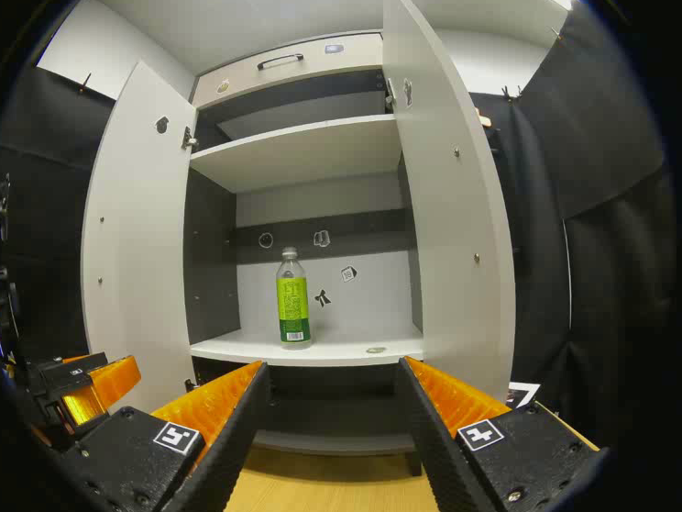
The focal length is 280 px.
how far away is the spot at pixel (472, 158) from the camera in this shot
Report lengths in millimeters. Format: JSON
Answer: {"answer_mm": 171}
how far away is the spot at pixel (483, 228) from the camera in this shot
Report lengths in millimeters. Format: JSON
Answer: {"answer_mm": 176}
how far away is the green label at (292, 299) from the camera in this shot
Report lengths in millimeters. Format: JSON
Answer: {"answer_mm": 540}
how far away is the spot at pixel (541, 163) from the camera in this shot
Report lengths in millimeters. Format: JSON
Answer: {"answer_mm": 872}
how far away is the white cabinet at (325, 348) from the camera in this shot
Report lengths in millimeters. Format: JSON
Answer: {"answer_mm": 507}
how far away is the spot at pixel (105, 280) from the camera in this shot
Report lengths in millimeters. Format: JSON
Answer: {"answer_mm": 307}
